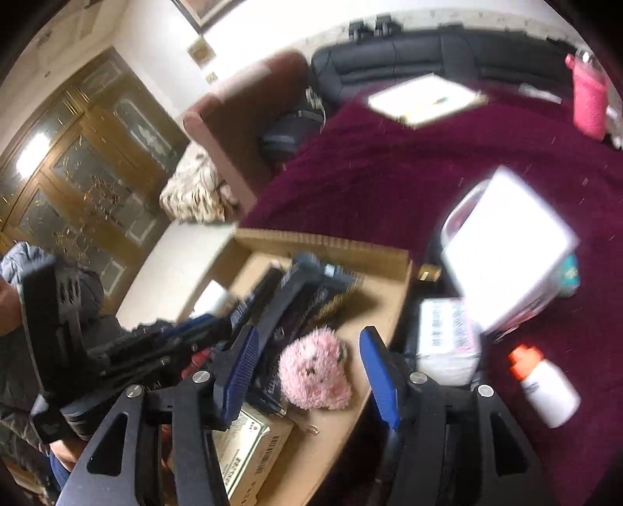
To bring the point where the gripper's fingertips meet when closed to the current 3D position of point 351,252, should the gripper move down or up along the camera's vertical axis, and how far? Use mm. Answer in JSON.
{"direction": "up", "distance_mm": 50}

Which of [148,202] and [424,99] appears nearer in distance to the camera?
[424,99]

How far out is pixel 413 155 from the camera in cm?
26.7

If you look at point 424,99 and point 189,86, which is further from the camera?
point 189,86

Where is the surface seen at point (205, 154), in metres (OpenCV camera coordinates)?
(-1.062, -1.185, 2.118)

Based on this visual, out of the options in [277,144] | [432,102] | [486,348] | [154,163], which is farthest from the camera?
[154,163]

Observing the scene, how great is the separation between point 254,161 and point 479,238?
1.34 meters

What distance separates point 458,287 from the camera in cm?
13.6

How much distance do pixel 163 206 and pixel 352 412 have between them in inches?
107.56

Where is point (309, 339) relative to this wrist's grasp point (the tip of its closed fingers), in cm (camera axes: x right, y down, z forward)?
(0.0, 1.3, 3.1)

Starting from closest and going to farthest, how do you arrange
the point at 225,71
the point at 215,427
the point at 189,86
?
1. the point at 215,427
2. the point at 225,71
3. the point at 189,86

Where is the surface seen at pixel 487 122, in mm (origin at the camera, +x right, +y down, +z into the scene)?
(281, -229, 241)

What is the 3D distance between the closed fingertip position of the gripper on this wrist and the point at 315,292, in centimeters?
5.1

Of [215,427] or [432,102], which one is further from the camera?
[432,102]

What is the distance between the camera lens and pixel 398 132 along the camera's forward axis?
0.31 meters

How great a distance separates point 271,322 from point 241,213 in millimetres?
1586

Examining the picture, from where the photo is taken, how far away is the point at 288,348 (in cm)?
15.9

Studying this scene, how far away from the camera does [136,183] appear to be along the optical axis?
224.8cm

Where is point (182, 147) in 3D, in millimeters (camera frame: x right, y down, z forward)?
(-1699, -1628, 2600)

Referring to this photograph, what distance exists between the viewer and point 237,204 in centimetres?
153.8

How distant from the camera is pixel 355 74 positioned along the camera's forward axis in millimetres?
1019

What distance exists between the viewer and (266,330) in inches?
6.40

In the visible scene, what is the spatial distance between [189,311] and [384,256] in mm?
210

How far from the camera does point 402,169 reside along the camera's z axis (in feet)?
0.86

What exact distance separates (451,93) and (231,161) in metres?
1.11

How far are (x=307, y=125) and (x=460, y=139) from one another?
1083 mm

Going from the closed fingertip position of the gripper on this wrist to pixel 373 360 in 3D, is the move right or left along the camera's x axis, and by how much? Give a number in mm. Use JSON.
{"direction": "right", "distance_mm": 26}
